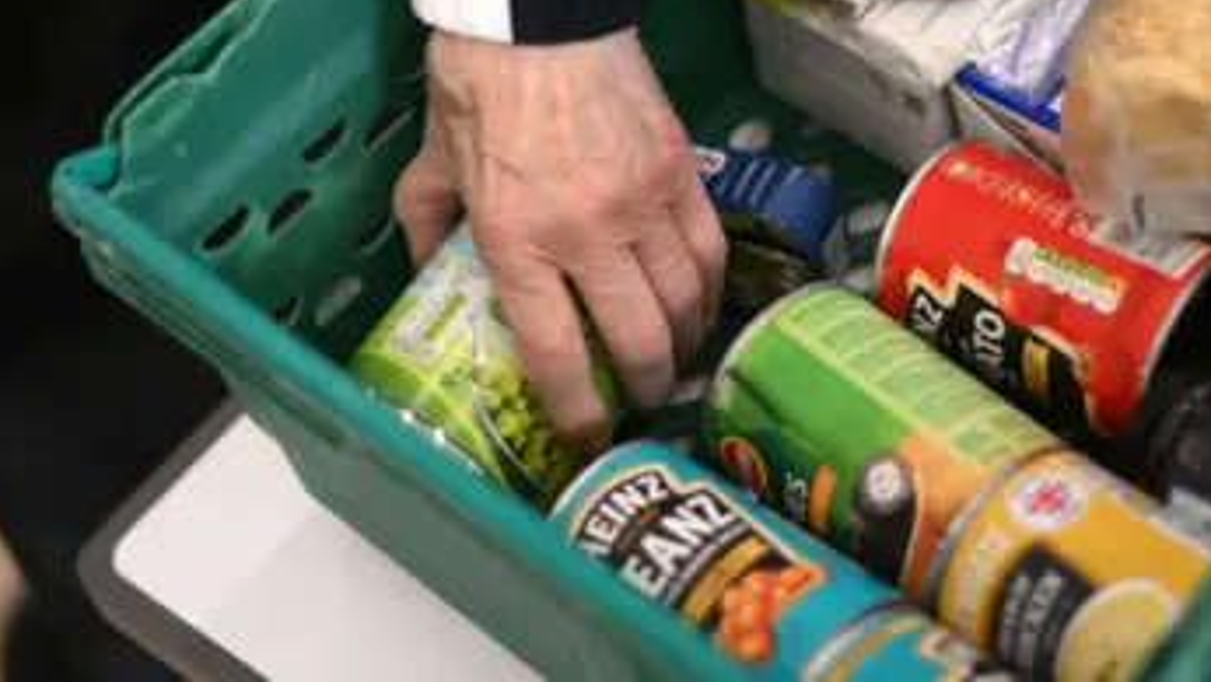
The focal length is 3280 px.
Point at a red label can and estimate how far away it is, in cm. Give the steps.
Position in the image: (1037, 288)
Edges: (897, 211), (1163, 354)
Span in the image = sqrt((1163 - 897)^2 + (354 - 211)^2) = 302 px
True span ≈ 10.4 cm
Distance from the camera = focal length * true span / span in the image = 3280 * 10.4 / 302 = 113.0 cm
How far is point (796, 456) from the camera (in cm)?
108.9
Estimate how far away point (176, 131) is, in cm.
110.9
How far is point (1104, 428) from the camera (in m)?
1.120
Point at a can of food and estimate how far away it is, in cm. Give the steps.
Position in the image: (859, 431)
Edges: (729, 354), (971, 494)
Span in the image = sqrt((971 - 729)^2 + (494 - 354)^2) = 280 px
True span ≈ 9.2 cm
Distance from the camera = focal length * true span / span in the image = 3280 * 9.2 / 280 = 107.8 cm
